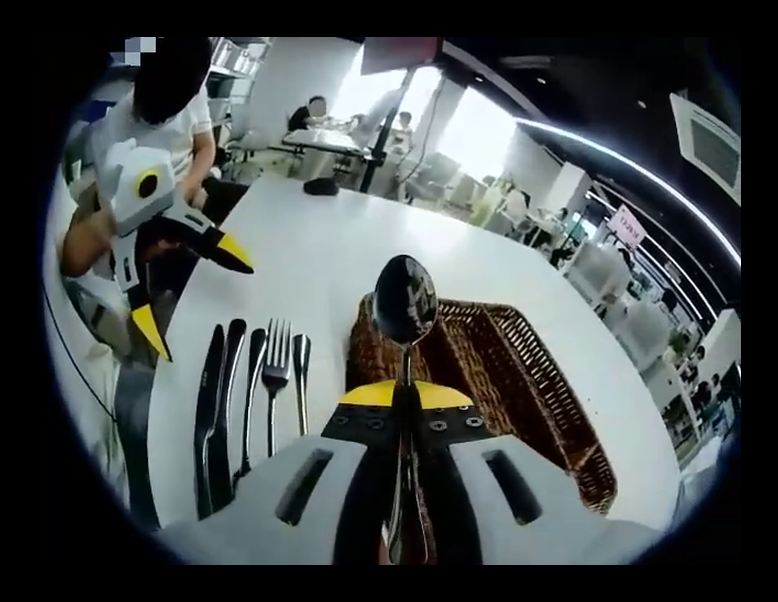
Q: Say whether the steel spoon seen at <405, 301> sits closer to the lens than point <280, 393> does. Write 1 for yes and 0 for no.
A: 1
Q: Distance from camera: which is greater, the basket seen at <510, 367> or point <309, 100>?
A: point <309, 100>
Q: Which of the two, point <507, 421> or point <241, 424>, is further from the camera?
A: point <507, 421>
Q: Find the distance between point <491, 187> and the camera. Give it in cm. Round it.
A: 307 centimetres
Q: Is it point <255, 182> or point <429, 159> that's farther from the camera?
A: point <429, 159>
